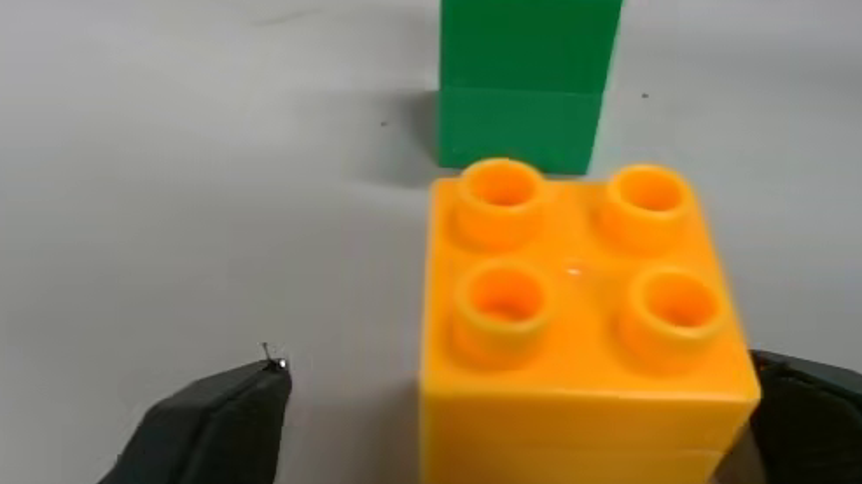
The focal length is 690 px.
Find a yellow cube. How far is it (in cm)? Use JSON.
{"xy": [584, 362], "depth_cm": 6.7}
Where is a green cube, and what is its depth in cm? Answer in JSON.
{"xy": [528, 44], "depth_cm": 12.2}
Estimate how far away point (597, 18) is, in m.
0.12
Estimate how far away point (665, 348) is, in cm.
6.6
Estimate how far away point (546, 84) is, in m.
0.13
